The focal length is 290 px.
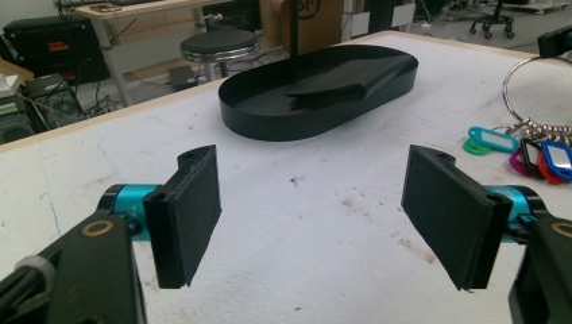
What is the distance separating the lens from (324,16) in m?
2.467

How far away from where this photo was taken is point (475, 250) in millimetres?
73

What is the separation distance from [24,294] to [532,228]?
0.356 ft

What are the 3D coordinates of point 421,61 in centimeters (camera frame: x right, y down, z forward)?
(23.0, -17.1, 49.6)

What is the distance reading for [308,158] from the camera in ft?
0.928

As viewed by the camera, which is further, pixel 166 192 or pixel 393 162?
pixel 393 162

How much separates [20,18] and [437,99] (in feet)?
10.112

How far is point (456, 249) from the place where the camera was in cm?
8.0

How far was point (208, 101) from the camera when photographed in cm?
39.9

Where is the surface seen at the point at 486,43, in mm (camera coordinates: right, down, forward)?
(1870, -1104, 2712)

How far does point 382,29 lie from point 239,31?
66.6 cm

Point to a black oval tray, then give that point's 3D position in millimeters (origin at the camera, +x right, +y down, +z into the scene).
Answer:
(270, 124), at (-16, -38, 296)

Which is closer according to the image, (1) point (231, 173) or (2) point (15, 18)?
(1) point (231, 173)

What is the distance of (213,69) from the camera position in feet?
6.632

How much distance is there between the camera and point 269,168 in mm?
274

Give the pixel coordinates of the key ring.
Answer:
(507, 80)

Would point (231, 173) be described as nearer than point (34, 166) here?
Yes

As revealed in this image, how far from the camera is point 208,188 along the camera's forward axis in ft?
0.315

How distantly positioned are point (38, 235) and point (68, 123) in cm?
147.1
